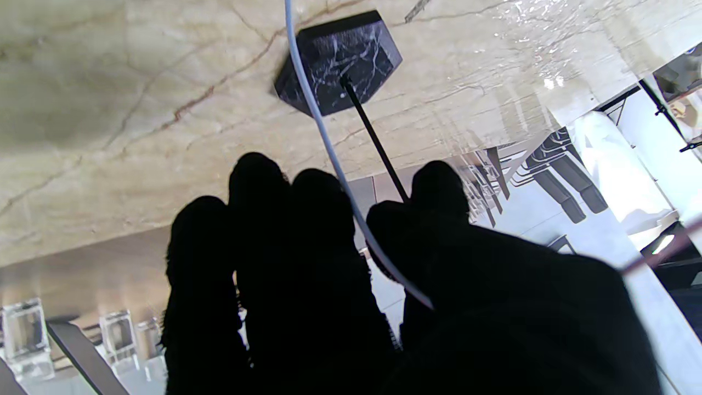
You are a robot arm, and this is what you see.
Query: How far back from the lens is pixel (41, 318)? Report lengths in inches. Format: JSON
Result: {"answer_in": 12.9}
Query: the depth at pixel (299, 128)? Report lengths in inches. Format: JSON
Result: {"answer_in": 11.2}
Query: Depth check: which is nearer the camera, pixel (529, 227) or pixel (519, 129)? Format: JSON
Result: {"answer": "pixel (519, 129)"}
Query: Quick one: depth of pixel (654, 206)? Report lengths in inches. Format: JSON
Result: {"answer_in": 133.8}
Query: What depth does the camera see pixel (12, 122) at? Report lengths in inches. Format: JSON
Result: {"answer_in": 6.3}
